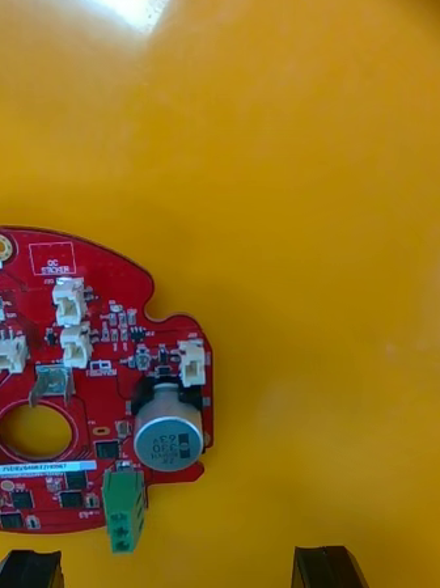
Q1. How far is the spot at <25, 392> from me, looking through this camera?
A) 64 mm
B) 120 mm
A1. B

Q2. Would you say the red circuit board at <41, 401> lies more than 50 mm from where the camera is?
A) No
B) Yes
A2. B

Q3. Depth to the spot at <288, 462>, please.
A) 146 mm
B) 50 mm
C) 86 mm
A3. A

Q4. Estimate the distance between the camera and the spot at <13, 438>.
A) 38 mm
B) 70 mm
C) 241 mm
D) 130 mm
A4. D

